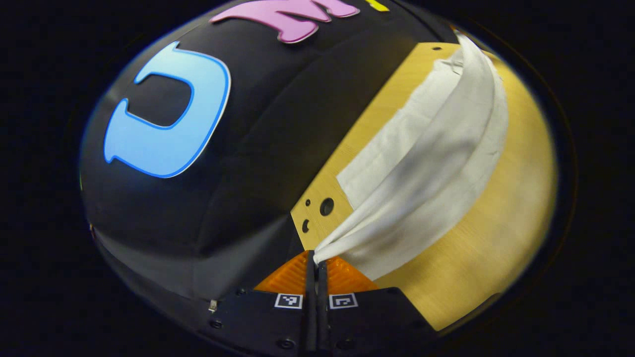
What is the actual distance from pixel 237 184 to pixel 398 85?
58.4 centimetres

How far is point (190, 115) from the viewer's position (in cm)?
20.7

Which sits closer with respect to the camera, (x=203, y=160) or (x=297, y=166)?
(x=203, y=160)

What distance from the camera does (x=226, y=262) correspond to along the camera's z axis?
0.40 meters

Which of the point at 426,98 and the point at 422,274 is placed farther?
the point at 426,98

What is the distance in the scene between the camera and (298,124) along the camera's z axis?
35.7 centimetres

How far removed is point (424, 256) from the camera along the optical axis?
0.646ft

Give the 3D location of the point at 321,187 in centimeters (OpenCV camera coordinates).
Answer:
(1.5, 1.7, 47.5)

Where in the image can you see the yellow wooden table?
(501,233)

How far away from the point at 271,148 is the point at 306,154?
4.26 inches

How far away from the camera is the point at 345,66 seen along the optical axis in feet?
1.00

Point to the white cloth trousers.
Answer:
[431, 163]

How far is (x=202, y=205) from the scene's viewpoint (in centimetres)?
32.2

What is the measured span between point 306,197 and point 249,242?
0.26 meters

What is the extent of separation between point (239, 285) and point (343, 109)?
0.72 metres

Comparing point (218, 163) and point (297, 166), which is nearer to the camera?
point (218, 163)

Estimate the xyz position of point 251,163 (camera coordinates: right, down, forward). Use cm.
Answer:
(-15.4, -5.2, 35.1)

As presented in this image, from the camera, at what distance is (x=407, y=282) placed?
7.61 inches

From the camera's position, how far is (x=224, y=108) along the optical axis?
0.792 feet
